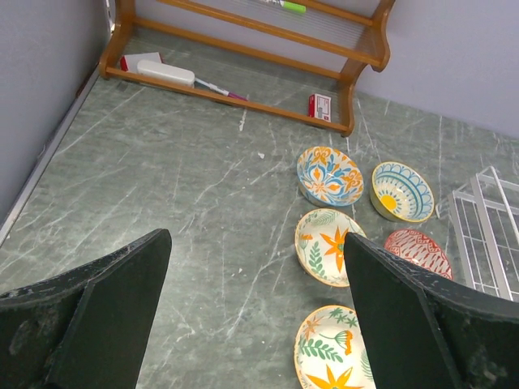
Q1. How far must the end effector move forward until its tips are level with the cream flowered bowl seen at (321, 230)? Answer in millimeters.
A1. 208 millimeters

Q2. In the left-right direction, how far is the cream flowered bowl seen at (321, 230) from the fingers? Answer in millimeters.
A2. 97 millimeters to the right

